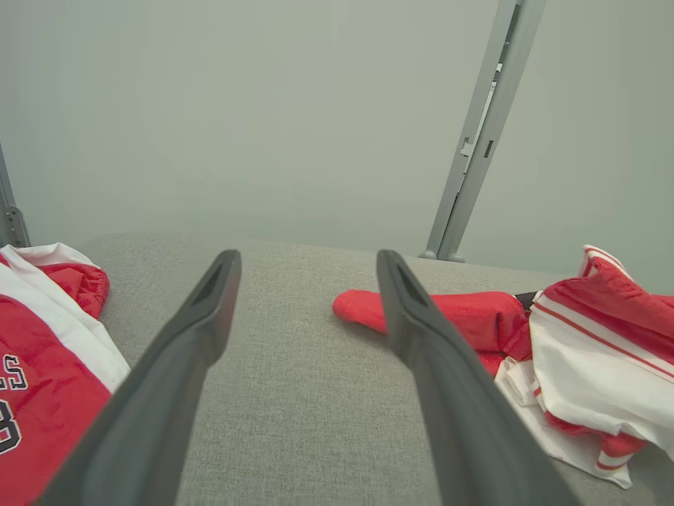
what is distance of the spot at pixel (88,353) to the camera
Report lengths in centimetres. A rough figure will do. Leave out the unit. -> 23
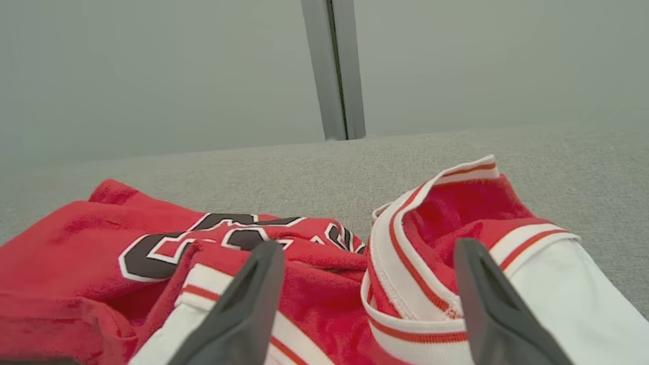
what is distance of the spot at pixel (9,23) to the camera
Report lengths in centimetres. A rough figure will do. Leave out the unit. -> 73
